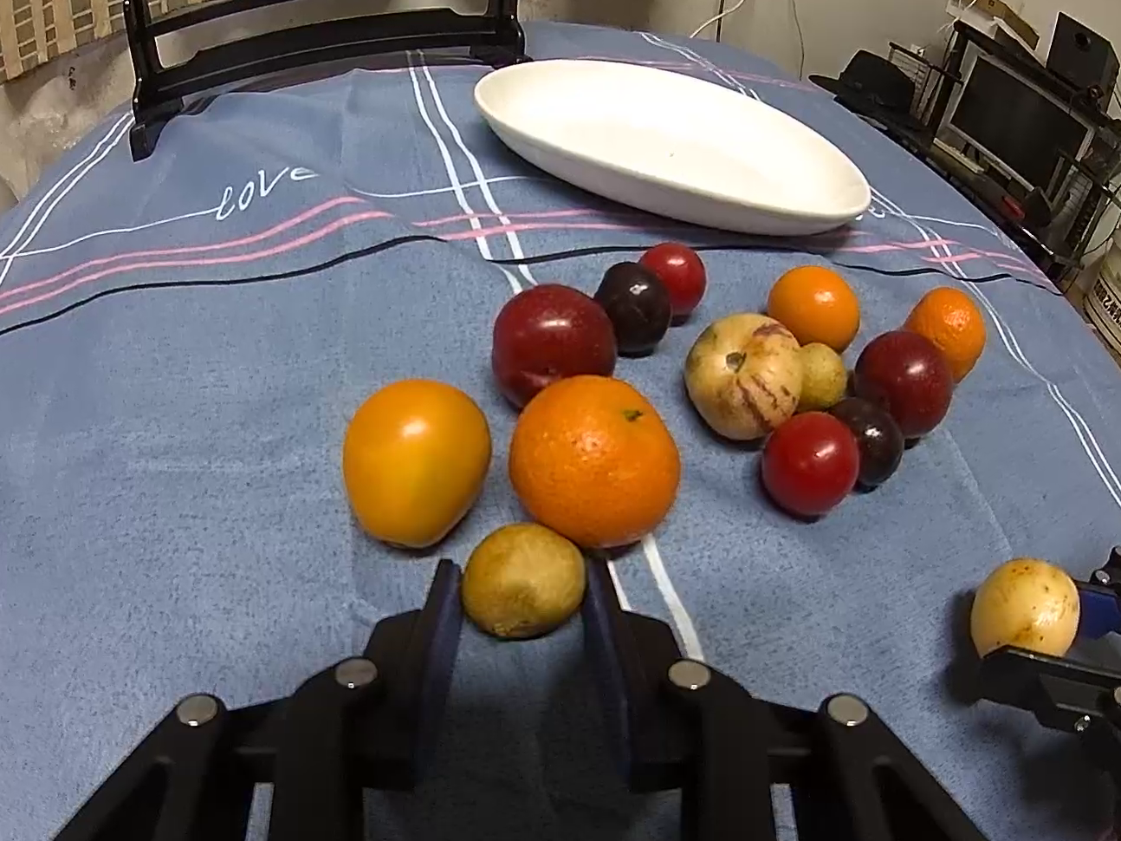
Which way would a fan aimed from the orange at 594,456 at the tomato at 811,460 push the air, left or right as seen by the camera?

right

Which direction should a lid resting on the orange at 594,456 be shifted in the image to cover the tomato at 811,460 instead, left or right?

right

